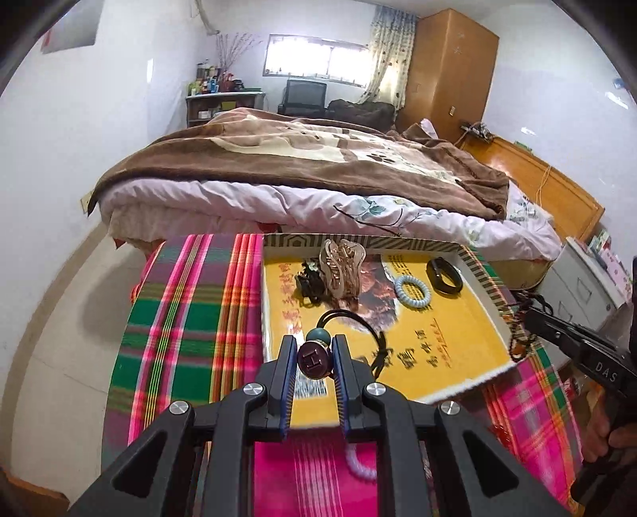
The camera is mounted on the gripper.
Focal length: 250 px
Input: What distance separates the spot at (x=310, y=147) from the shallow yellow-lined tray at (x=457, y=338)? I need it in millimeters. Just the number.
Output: 923
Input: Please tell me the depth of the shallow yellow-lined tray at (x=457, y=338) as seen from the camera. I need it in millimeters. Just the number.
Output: 259
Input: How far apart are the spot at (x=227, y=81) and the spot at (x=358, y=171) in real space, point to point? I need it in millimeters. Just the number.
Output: 2226
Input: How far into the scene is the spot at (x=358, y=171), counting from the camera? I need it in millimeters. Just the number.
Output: 788
